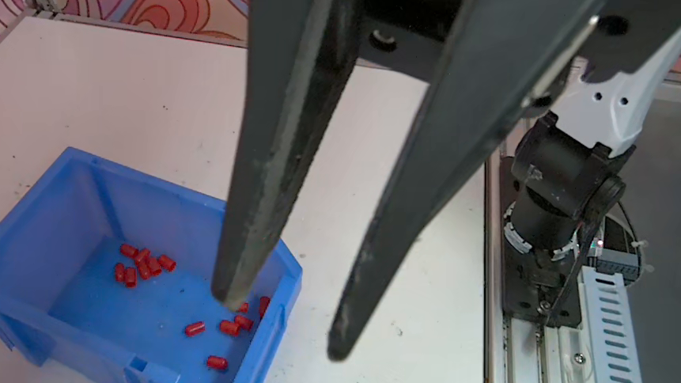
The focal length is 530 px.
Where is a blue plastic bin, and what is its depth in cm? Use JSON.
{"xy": [44, 290], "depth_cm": 50.3}
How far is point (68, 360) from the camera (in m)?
0.465
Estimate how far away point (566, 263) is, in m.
0.532
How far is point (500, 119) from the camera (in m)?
0.087
